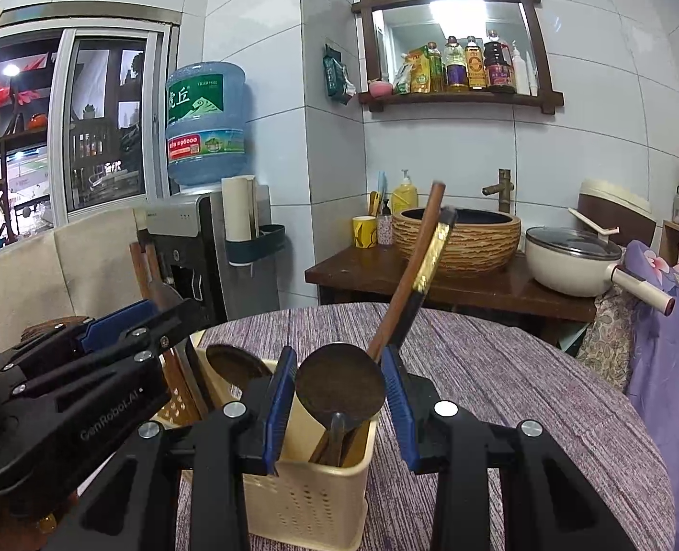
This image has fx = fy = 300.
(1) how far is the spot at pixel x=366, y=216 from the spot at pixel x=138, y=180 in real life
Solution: approx. 85 cm
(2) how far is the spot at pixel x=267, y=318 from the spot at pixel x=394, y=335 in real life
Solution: approx. 45 cm
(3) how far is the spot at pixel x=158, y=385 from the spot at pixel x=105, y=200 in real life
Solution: approx. 101 cm
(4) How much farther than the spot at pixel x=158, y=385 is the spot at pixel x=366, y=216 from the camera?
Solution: approx. 100 cm
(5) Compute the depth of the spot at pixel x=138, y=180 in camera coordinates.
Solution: approx. 82 cm
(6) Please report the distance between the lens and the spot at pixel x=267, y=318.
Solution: approx. 55 cm
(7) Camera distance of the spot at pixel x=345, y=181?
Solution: approx. 100 cm
